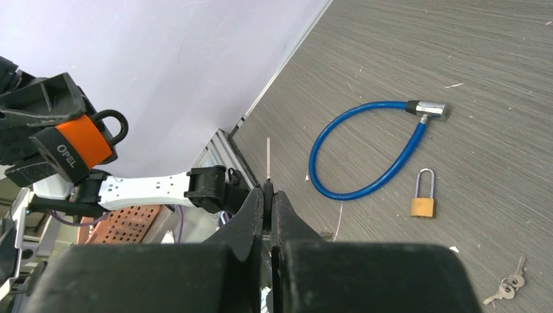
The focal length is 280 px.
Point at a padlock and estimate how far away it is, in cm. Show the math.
Pixel: (72, 145)
Edge pixels: (72, 120), (98, 164)
Size in the image = √((98 − 72)² + (164 − 120)²) = 51 px
Actual size ≈ 4.1 cm
Depth = focal length × actual size ÷ size in the image = 280 × 4.1 ÷ 51 = 22.5 cm
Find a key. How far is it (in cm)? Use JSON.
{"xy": [515, 280], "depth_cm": 30.3}
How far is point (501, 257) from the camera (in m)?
0.32
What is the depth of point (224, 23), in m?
0.74
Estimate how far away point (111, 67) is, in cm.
68.3
